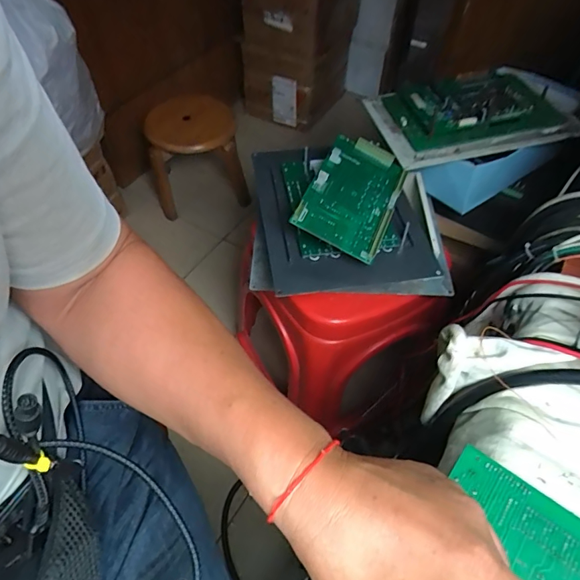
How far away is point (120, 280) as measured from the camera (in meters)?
0.284

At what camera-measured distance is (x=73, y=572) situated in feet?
0.920

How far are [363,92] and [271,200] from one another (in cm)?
125.9

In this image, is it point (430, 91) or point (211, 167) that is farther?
point (211, 167)

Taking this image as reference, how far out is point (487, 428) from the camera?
340mm

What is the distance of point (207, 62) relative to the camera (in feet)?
4.699

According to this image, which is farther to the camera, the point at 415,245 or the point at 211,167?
the point at 211,167

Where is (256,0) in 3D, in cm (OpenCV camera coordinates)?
(-9.4, -82.2, 122.9)

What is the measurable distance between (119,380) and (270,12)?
1.289 metres

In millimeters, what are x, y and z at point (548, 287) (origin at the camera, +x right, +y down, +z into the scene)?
(241, -2, 404)

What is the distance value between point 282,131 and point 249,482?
1545 millimetres

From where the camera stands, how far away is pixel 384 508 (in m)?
0.204

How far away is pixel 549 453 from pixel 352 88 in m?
1.747

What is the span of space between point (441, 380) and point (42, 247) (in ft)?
1.043

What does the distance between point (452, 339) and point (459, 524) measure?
18.7 cm

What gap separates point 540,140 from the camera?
69.2cm

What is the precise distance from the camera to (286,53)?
1.341 m

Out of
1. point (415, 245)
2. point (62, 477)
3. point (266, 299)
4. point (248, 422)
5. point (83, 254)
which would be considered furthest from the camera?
point (266, 299)

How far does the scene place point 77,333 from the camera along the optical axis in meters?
0.287

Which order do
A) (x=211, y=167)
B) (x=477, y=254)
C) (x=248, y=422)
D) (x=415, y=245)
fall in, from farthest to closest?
(x=211, y=167), (x=477, y=254), (x=415, y=245), (x=248, y=422)

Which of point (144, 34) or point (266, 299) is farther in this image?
point (144, 34)

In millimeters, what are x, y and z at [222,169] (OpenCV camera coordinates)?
(-217, -385, 1380)

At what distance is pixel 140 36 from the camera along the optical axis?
1.155 metres
